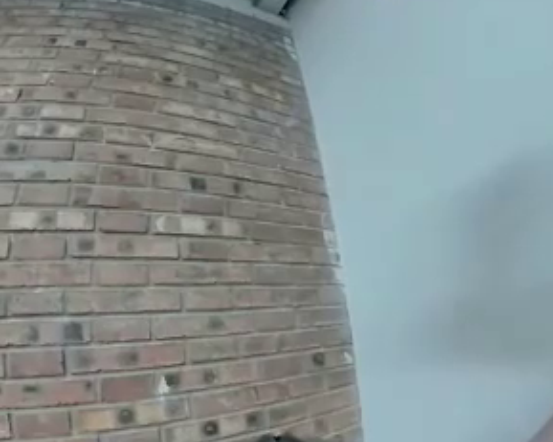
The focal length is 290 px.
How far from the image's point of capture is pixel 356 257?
82.1 cm

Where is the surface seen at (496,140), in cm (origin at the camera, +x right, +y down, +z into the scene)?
(44.8, -18.7, 52.9)

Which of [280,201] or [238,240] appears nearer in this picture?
[238,240]

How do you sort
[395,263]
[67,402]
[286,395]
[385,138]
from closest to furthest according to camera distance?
[67,402], [286,395], [395,263], [385,138]

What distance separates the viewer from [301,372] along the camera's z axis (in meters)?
0.659

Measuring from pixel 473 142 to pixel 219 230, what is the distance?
61.9 cm

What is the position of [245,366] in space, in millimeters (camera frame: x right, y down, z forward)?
(-71, 331, 600)

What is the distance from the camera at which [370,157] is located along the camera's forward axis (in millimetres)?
833

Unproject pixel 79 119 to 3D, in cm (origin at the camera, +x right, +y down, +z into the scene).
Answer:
(-48.8, -27.9, 65.6)

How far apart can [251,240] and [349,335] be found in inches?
15.62

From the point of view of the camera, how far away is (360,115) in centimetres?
88.8

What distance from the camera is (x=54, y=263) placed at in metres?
0.501

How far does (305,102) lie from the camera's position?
1.114 meters

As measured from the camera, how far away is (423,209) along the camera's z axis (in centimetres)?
66.4

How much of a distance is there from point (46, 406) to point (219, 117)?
85.2 centimetres

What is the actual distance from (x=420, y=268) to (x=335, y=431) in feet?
1.597

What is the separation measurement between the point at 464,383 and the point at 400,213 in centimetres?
43.3

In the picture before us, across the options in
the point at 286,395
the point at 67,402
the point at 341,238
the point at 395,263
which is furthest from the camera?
the point at 341,238

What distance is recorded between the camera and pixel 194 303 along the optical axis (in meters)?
0.608

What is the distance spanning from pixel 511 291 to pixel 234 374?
23.90 inches

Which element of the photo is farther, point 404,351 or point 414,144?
point 414,144

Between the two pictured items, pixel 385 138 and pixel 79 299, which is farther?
pixel 385 138

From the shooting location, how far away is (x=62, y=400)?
15.56 inches
